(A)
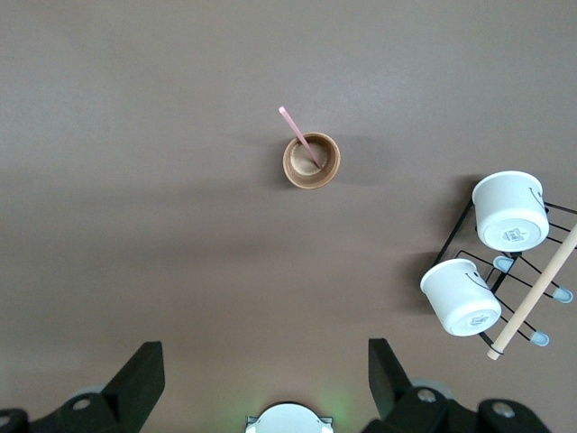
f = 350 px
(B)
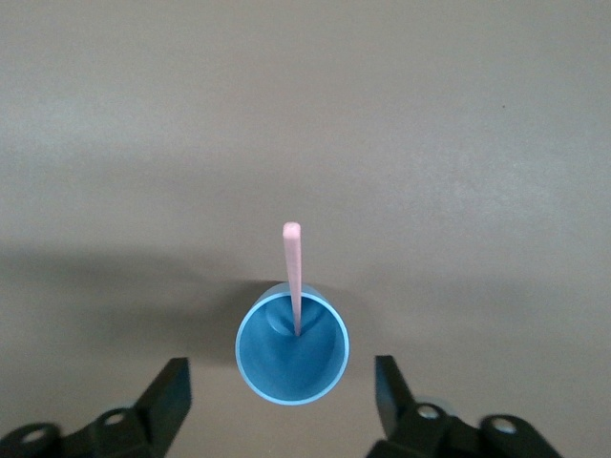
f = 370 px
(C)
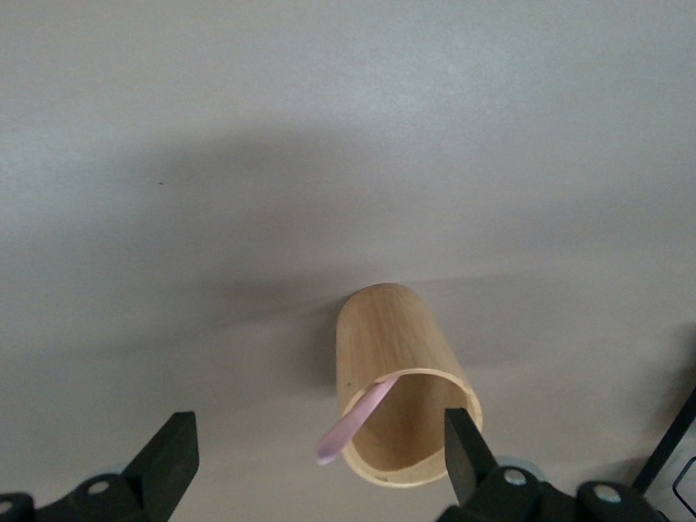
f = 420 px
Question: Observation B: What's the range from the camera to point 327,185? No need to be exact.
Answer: around 35 cm

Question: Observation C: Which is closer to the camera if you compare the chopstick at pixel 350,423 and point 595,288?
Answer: the chopstick at pixel 350,423

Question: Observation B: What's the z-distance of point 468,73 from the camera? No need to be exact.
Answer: around 35 cm

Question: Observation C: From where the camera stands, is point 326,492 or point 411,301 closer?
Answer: point 411,301

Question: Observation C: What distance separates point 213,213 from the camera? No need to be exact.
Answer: around 31 cm

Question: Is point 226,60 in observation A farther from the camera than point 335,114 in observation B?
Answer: yes

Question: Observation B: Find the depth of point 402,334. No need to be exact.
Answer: around 36 cm

